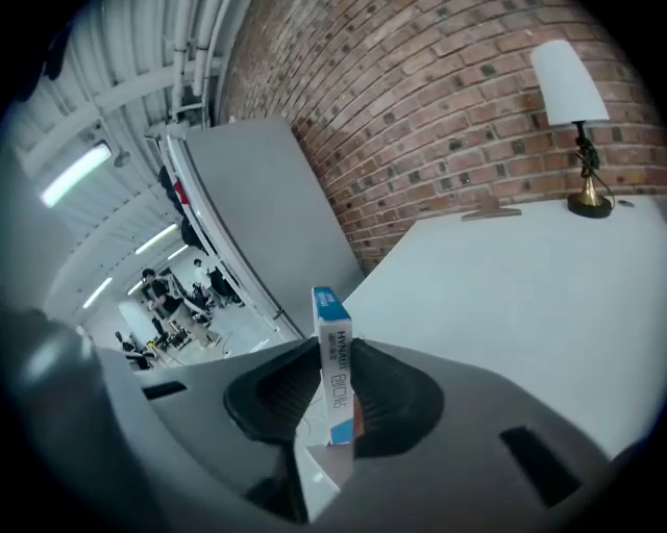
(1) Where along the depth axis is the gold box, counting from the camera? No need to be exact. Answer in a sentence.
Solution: There isn't a gold box in this view.
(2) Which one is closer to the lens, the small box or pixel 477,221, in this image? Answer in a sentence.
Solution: Out of the small box and pixel 477,221, closest to the camera is the small box.
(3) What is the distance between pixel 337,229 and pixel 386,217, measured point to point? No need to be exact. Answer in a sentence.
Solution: Pixel 337,229 and pixel 386,217 sit about 26 cm from each other.
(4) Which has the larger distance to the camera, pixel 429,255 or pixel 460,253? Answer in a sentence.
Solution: As for pixel 429,255 and pixel 460,253, the farther away is pixel 429,255.
